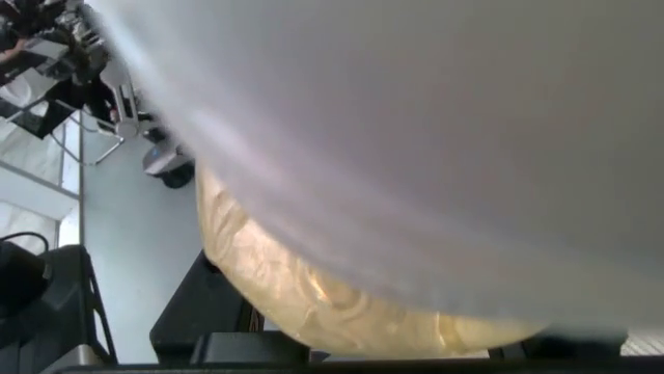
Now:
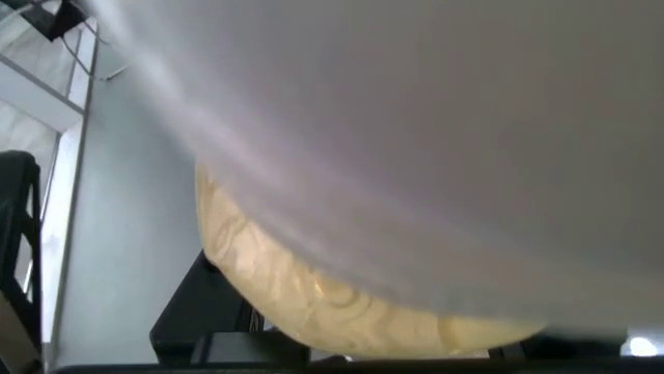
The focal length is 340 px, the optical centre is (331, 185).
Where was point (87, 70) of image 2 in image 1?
[76, 157]
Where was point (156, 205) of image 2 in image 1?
[161, 267]
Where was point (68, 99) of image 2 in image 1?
[62, 187]
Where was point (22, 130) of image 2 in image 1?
[20, 225]
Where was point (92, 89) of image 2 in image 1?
[84, 175]
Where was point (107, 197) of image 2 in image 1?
[113, 270]
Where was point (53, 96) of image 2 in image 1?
[47, 187]
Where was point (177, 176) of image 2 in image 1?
[177, 236]
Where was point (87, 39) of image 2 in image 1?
[72, 130]
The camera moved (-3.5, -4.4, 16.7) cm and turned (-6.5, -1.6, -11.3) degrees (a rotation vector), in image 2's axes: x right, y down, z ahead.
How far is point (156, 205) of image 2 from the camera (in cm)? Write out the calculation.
Same point in image 1: (161, 267)
Lens distortion: small
Without the rotation = (161, 267) rotated by (6.5, 1.6, 11.3) degrees = (166, 194)
Disparity in y = 194 − 205 = -11 px
Pixels from centre = 194 − 185 = 9 px
Depth = (focal length × move down − pixels from centre × move ahead) / disparity = (340 × (-4.4) − 9 × 16.7) / (-11) = (-1496 − 150.3) / (-11) = -1646.3 / (-11) = 149.7 cm
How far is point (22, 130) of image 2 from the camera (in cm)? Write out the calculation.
Same point in image 1: (20, 225)
Lens distortion: small
Without the rotation = (20, 225) rotated by (6.5, 1.6, 11.3) degrees = (38, 127)
Disparity in x = 38 − 22 = 16 px
Pixels from centre = 38 − 331 = -293 px
Depth = (focal length × move right − pixels from centre × move ahead) / disparity = (340 × (-3.5) − (-293) × 16.7) / 16 = (-1190 − (-4893.1)) / 16 = 3703.1 / 16 = 231.4 cm
